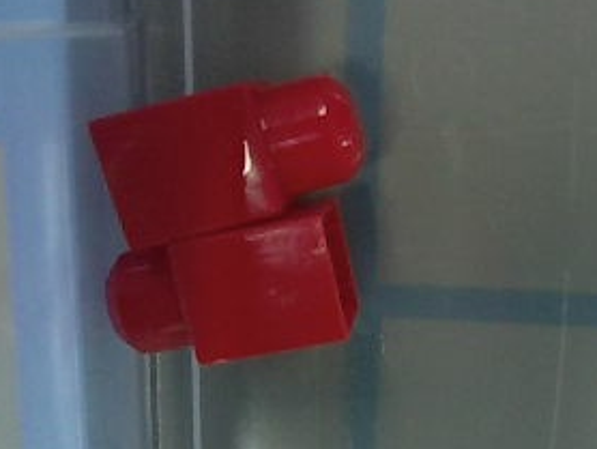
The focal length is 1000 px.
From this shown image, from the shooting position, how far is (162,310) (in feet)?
0.805

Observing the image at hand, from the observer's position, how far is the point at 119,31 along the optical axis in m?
0.266

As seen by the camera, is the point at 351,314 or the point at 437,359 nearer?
the point at 351,314

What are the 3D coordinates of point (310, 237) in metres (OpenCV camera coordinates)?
(0.003, 0.003, 0.235)

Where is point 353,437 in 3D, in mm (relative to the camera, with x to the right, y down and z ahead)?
(15, 61, 282)

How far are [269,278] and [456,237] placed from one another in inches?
2.34

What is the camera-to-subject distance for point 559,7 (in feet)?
0.842

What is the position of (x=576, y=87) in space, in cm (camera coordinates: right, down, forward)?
(7.3, -3.7, 25.9)

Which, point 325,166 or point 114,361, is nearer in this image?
point 325,166

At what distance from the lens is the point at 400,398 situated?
279mm

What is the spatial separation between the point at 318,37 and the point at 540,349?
10.3cm

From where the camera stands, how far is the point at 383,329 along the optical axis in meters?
0.276

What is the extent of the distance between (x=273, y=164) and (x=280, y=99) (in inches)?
0.59

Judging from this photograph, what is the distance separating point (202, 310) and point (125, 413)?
0.054m

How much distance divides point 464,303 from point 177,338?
0.258ft

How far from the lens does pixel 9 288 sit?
0.219 m

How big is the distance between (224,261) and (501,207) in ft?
0.256

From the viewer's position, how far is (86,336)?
0.838 ft

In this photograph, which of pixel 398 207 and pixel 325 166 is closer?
pixel 325 166

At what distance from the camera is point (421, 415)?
10.97 inches

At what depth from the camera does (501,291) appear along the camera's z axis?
0.270 meters
